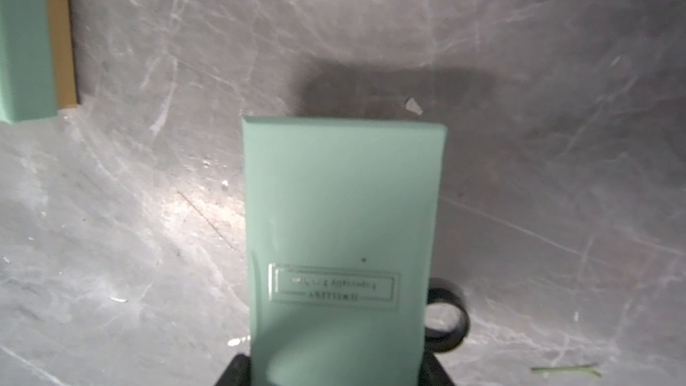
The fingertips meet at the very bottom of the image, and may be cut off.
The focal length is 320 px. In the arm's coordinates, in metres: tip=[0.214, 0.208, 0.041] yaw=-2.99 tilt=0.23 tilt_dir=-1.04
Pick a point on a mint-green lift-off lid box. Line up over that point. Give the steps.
Mint-green lift-off lid box: at (355, 230)
Spot straight below the gripper: (324, 373)
Error right in the image: about 0.008 m
Error up in the image: about 0.043 m
Image right, in the arm's axes = (cos(yaw), sin(yaw)) = (cos(-2.99), sin(-2.99)) = (-0.989, -0.151)
Image up, in the arm's axes = (-sin(yaw), cos(yaw)) = (0.151, -0.989)
Move = error right * image right + error up * image up = 0.008 * (-0.989, -0.151) + 0.043 * (0.151, -0.989) = (-0.001, -0.044) m
Goal = tip + move = (0.214, 0.208) + (-0.001, -0.044) = (0.213, 0.164) m
Length of the move = sqrt((-0.001)^2 + (-0.044)^2) = 0.044 m
Lined up to begin with (within 0.02 m)? 0.044 >= 0.02, so no
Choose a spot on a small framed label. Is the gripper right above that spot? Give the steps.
Small framed label: at (314, 285)
Spot straight below the gripper: (324, 373)
Error right in the image: about -0.003 m
Error up in the image: about 0.029 m
Image right, in the arm's axes = (cos(yaw), sin(yaw)) = (cos(-2.99), sin(-2.99)) = (-0.989, -0.151)
Image up, in the arm's axes = (-sin(yaw), cos(yaw)) = (0.151, -0.989)
Move = error right * image right + error up * image up = -0.003 * (-0.989, -0.151) + 0.029 * (0.151, -0.989) = (0.007, -0.028) m
Goal = tip + move = (0.214, 0.208) + (0.007, -0.028) = (0.221, 0.180) m
Length of the move = sqrt(0.007^2 + (-0.028)^2) = 0.029 m
Lined up (within 0.02 m)? 0.029 >= 0.02, so no
